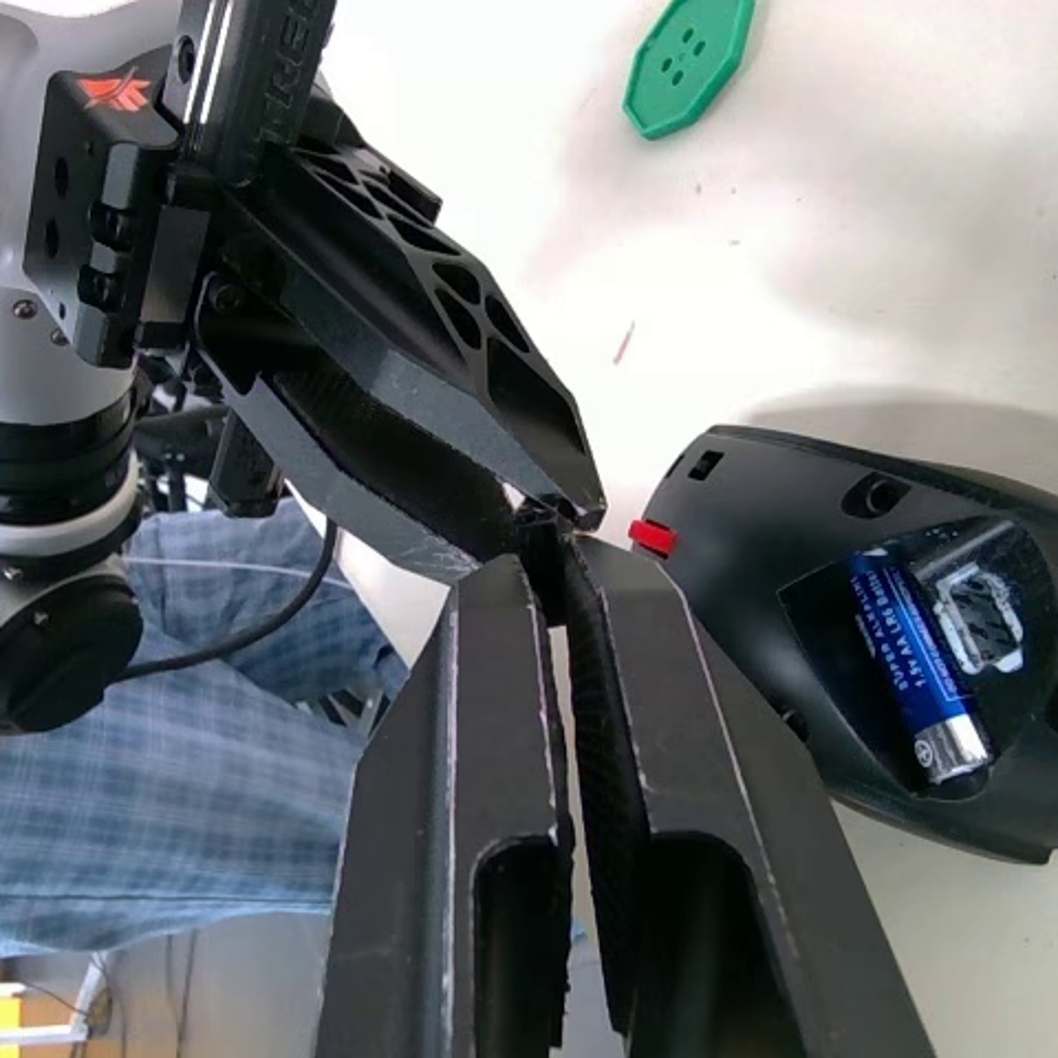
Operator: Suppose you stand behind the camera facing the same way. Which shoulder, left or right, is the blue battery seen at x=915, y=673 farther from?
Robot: left
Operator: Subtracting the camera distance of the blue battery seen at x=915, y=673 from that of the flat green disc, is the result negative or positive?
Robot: positive
